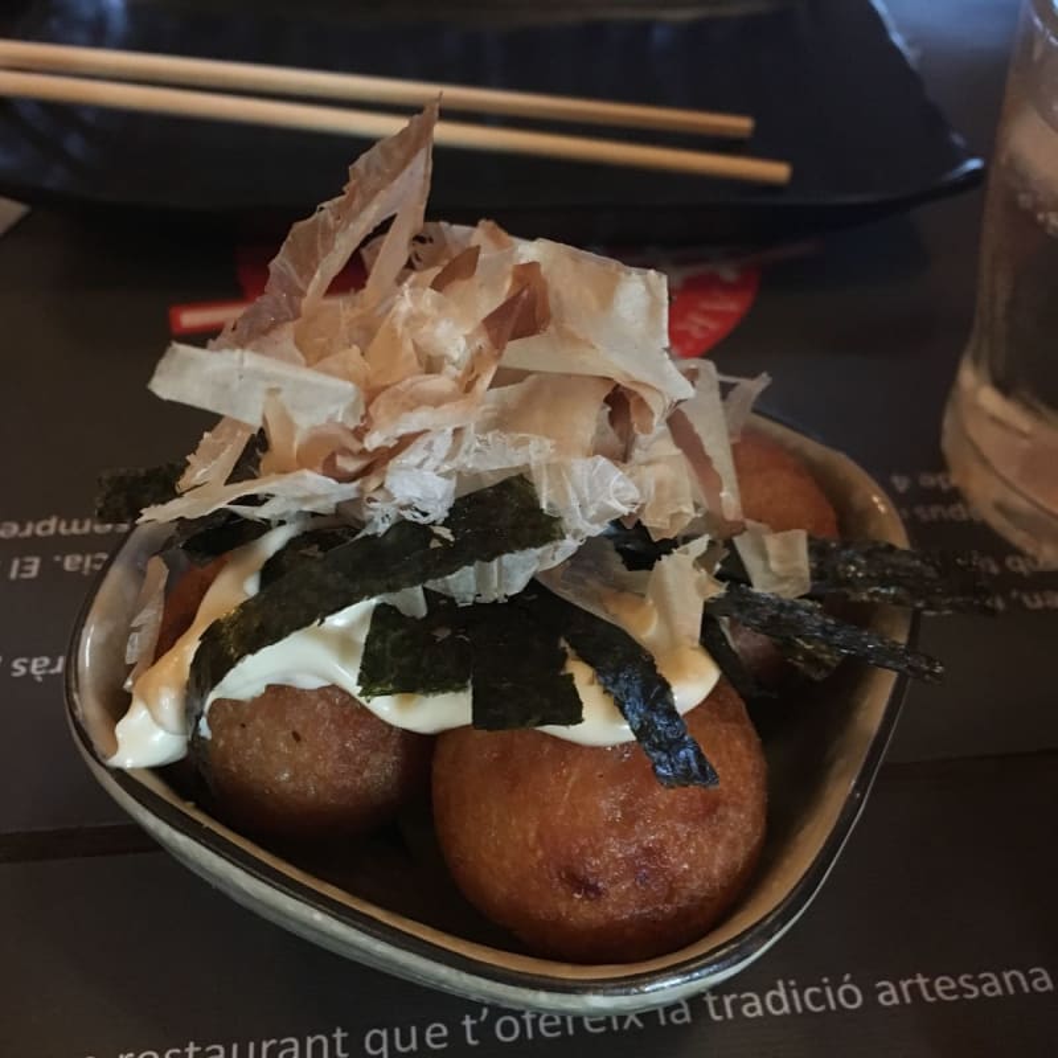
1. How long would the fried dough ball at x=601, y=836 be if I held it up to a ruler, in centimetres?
It measures roughly 4.4 cm.
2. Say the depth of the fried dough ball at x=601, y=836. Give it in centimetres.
Around 24.4 cm.
